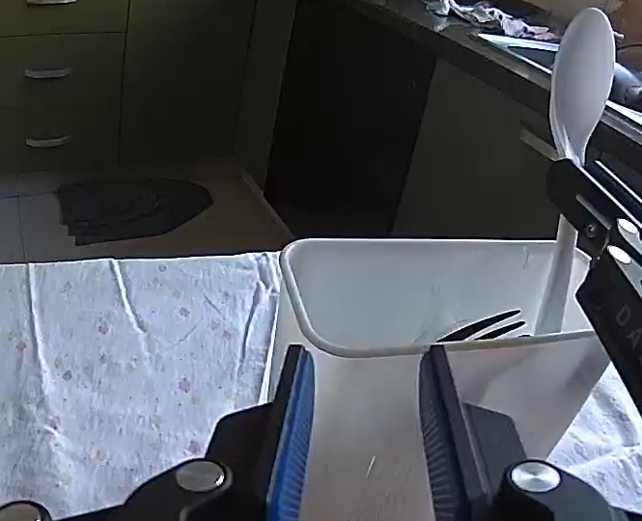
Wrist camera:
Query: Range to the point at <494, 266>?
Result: Close to 25.6 centimetres.
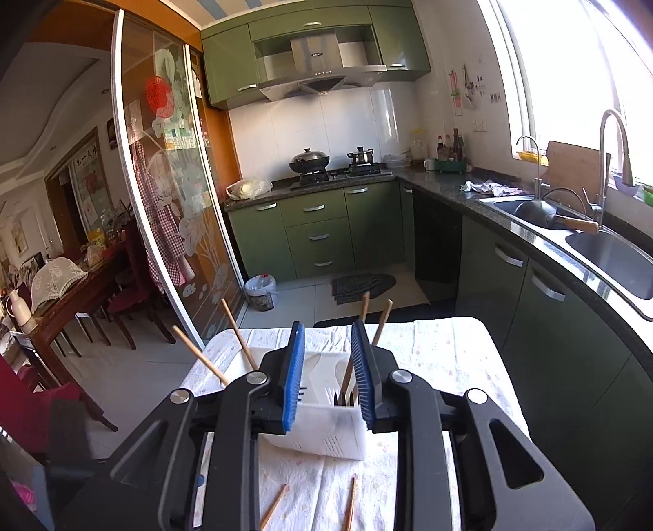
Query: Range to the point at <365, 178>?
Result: Close to 167.0 centimetres.
